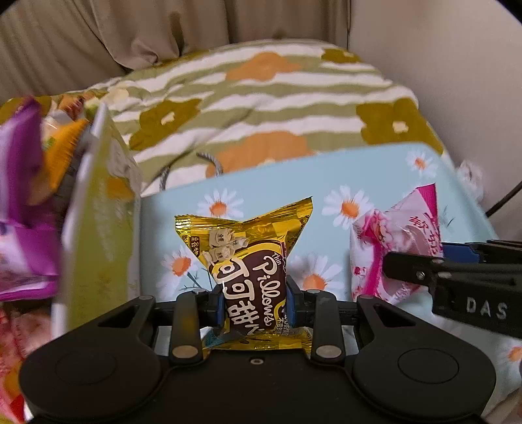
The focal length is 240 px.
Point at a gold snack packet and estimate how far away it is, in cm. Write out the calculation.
Location: (243, 255)
Opposite edges: (244, 221), (260, 333)
Span in pixels = √((260 - 244)² + (333 - 221)²) = 113 px
True span ≈ 6.4 cm
Depth = focal length · true span / span in pixels = 240 · 6.4 / 113 = 13.6 cm
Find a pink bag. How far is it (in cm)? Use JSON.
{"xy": [408, 228], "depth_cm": 14.4}
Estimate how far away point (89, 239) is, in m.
0.129
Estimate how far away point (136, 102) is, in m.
0.723
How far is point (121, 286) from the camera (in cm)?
16.8
